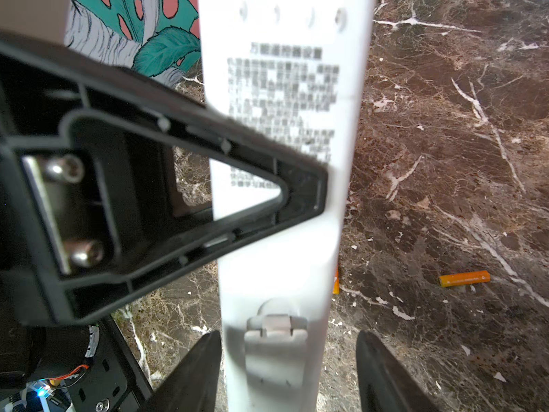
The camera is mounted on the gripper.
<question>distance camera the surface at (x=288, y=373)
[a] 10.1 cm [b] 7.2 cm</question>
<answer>[a]</answer>
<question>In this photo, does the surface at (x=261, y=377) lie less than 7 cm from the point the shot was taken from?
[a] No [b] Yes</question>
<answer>[a]</answer>
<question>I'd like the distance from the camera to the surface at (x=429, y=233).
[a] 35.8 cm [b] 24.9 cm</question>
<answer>[b]</answer>
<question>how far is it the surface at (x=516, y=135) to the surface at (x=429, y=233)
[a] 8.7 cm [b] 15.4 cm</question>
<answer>[b]</answer>
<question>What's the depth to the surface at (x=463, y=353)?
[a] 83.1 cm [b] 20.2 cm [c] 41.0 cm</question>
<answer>[b]</answer>
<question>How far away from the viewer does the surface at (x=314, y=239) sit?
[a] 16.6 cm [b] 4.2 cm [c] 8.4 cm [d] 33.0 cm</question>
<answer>[c]</answer>
